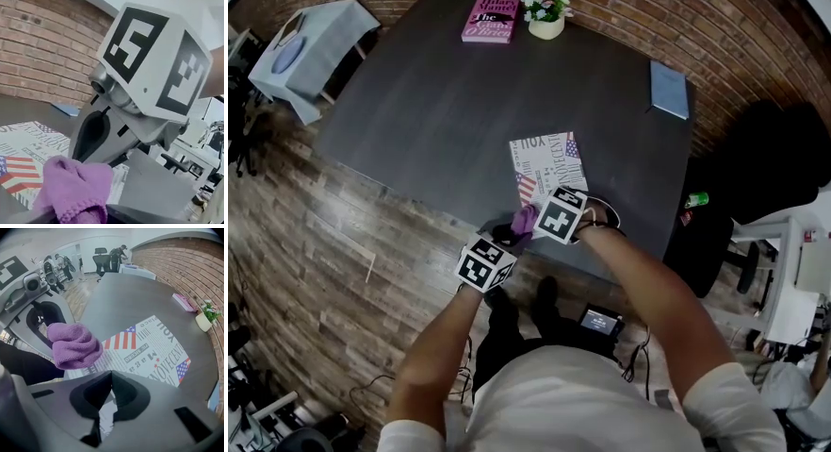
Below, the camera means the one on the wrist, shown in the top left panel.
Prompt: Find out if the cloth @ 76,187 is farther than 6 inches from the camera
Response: nope

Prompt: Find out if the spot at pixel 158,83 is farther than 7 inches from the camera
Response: nope

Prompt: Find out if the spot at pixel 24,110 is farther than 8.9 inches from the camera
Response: yep

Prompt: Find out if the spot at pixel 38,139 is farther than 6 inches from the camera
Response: yep

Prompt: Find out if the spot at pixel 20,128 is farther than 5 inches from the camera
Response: yep

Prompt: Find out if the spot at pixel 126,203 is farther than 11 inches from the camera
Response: nope

